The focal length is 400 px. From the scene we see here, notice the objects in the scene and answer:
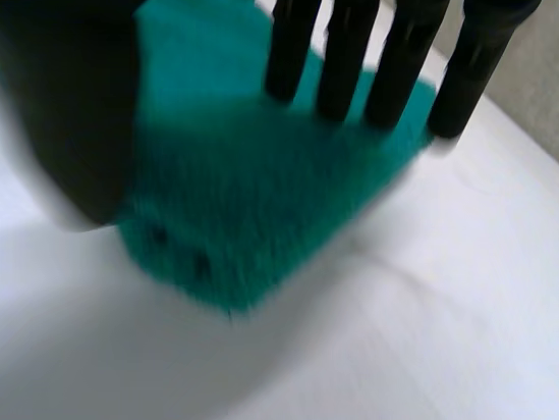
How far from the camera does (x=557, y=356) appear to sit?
0.716 ft

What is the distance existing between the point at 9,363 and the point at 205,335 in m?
0.052

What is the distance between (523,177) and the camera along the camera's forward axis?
0.410 meters

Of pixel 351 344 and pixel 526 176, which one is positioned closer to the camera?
pixel 351 344

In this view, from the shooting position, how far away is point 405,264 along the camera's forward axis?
20.5cm

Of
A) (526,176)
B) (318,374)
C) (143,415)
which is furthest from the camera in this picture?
(526,176)

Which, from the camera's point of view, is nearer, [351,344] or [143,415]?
[143,415]

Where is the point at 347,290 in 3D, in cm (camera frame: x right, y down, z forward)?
(2.9, 3.4, 17.2)

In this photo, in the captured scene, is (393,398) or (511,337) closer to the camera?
(393,398)

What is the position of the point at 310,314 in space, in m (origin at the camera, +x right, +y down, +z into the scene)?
(0.012, 0.040, 0.154)

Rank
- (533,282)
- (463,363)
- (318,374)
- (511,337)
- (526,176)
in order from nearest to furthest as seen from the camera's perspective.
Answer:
(318,374), (463,363), (511,337), (533,282), (526,176)

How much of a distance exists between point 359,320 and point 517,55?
1.923 feet

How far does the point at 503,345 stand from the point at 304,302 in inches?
4.63

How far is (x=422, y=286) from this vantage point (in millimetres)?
200

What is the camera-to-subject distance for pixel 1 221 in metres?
0.122

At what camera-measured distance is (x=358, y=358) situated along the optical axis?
152 millimetres

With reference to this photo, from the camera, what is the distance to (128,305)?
124 mm

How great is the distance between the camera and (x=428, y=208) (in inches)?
10.09

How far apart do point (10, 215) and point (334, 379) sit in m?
0.118

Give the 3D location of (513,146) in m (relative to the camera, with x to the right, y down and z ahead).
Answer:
(0.288, -0.078, 0.482)

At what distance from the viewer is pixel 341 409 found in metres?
0.135

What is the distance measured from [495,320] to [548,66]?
1.649 ft

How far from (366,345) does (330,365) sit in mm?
21
